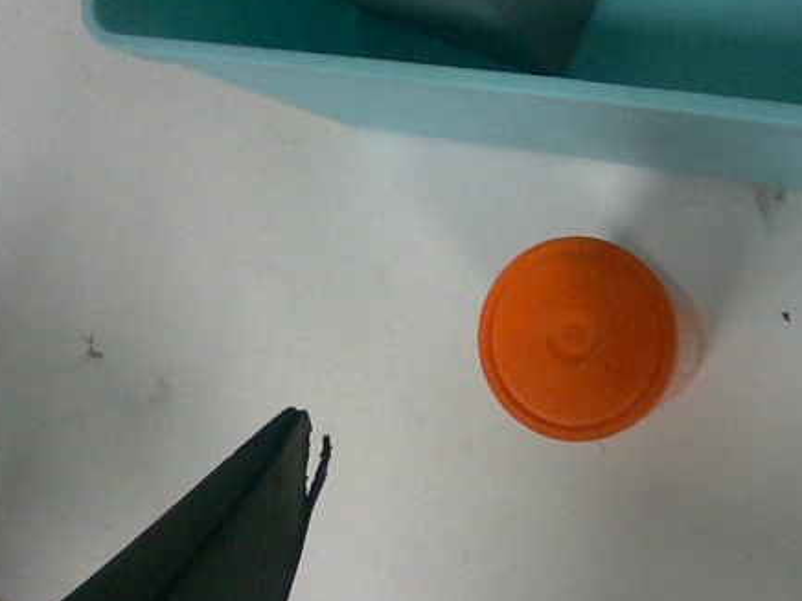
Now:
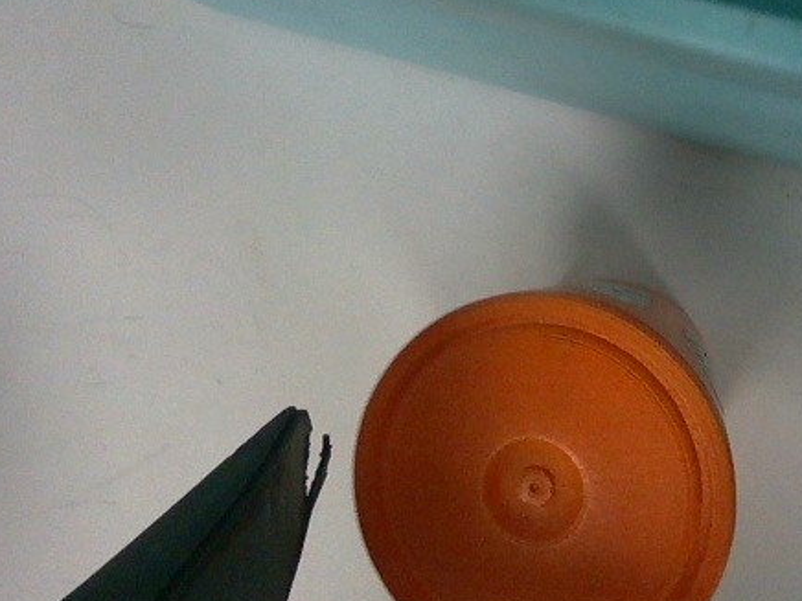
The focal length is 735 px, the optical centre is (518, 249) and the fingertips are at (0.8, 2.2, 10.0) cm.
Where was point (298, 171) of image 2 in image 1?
[411, 225]
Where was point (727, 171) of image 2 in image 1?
[693, 188]
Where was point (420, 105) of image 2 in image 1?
[487, 170]
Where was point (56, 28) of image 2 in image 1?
[241, 150]
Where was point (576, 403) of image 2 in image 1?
[590, 290]
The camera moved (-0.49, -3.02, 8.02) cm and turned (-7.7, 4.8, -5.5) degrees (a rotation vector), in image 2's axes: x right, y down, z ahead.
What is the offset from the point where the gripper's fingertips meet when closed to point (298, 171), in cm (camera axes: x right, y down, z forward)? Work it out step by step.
In image 1: (411, 225)
Lens distortion: small
With the camera's turn undone = (411, 225) rotated by (7.7, -4.8, 5.5) degrees = (353, 110)
Parallax in y = 110 - 171 = -61 px
Pixels from centre = 110 - 249 = -139 px
Depth = (focal length · move down - pixels from centre · move ahead) / parallax = (735 · (-3.02) - (-139) · 8.02) / (-61) = (-2219.7 - (-1114.78)) / (-61) = -1104.92 / (-61) = 18.1 cm
Right of the camera = (x - centre x) · depth / focal length = (298 - 518) · 18.1 / 735 = -5.4 cm
Down from the camera = (y - centre y) · depth / focal length = (171 - 249) · 18.1 / 735 = -1.9 cm
From the fingertips = (right, down, depth) - fingertips = (-5.4, -1.9, 18.1) - (0.8, 2.2, 10.0) = (-6.2, -4.1, 8.1) cm
Between the fingers? no
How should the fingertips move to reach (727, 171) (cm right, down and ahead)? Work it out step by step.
In image 1: (693, 188)
Lens distortion: small
With the camera's turn undone = (693, 188) rotated by (7.7, -4.8, 5.5) degrees = (641, 103)
Parallax in x = 641 - 727 = -86 px
Pixels from centre = 641 - 518 = 123 px
Depth = (focal length · move right - pixels from centre · move ahead) / parallax = (735 · (-0.49) - 123 · 8.02) / (-86) = (-360.15 - 986.46) / (-86) = -1346.61 / (-86) = 15.7 cm
Right of the camera = (x - centre x) · depth / focal length = (727 - 518) · 15.7 / 735 = 4.5 cm
Down from the camera = (y - centre y) · depth / focal length = (171 - 249) · 15.7 / 735 = -1.7 cm
From the fingertips = (right, down, depth) - fingertips = (4.5, -1.7, 15.7) - (0.8, 2.2, 10.0) = (3.7, -3.9, 5.7) cm
Between the fingers? no
